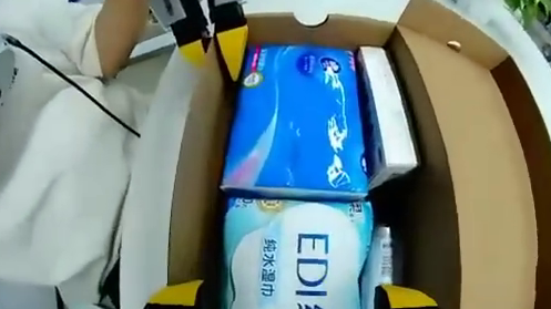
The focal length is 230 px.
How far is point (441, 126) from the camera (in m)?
0.120
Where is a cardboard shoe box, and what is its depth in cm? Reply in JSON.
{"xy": [478, 220], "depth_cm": 10.4}
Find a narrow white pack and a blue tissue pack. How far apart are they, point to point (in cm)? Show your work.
Narrow white pack: pixel (391, 157), depth ≈ 14.1 cm
Blue tissue pack: pixel (295, 148), depth ≈ 15.1 cm
Difference across the image ≈ 6.3 cm
Depth difference = 15.1 − 14.1 = 1.0 cm
Distance = √(difference across the image² + depth difference²) = √(6.3² + 1.0²) = 6.4 cm
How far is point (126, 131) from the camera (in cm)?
24.5
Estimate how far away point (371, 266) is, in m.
0.154
